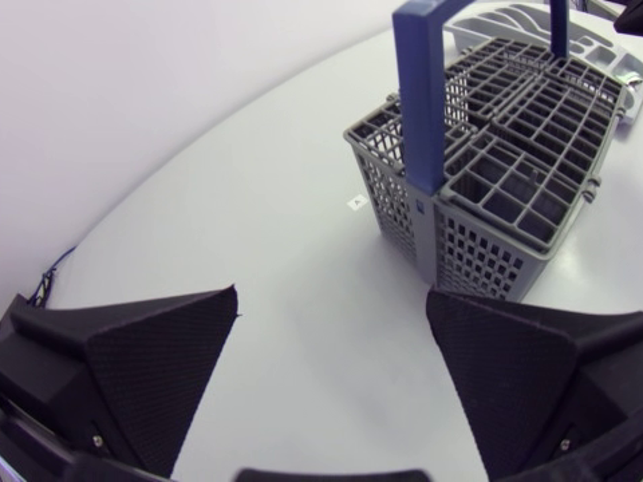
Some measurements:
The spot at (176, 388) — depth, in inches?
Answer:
Around 2.6in.
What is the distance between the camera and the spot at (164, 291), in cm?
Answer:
It's 33.2cm away.
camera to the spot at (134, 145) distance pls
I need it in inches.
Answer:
Its depth is about 18.5in.
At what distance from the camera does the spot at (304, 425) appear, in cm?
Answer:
Around 20.5cm.
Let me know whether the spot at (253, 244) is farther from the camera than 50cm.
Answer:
no
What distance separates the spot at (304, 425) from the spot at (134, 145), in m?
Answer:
I'd say 0.533m.
